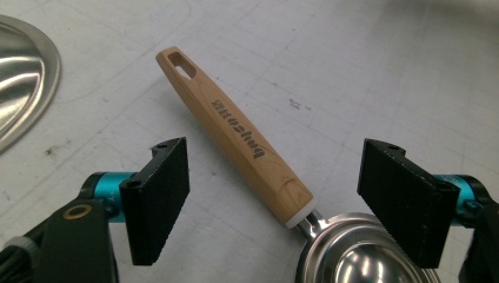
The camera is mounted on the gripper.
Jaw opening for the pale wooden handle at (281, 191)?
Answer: 2.1 cm
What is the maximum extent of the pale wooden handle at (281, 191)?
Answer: 11.9 cm
